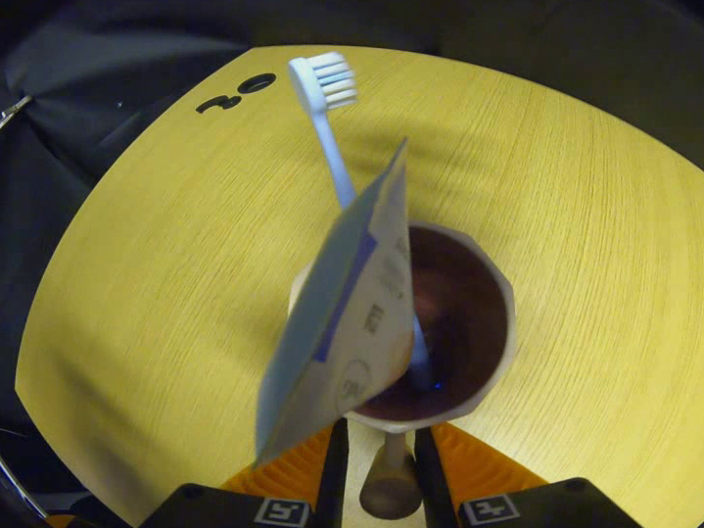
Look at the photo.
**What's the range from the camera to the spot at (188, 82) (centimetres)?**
44.9 cm

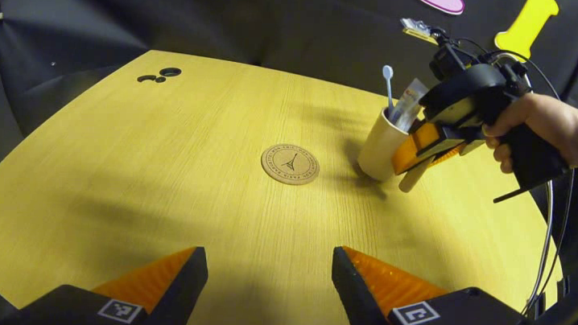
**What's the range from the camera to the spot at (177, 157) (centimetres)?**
34.5 cm

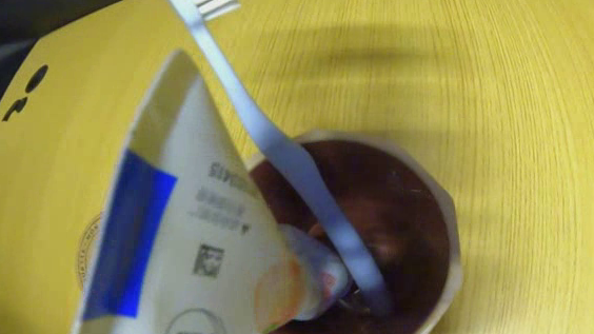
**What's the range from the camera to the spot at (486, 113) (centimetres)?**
19.3 cm

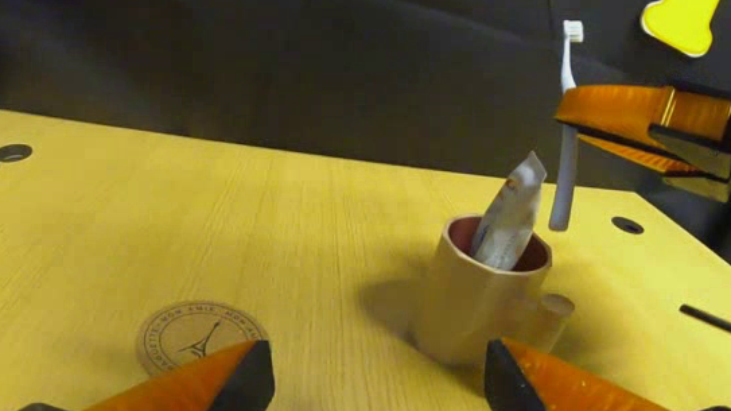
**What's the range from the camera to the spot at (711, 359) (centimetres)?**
29.4 cm

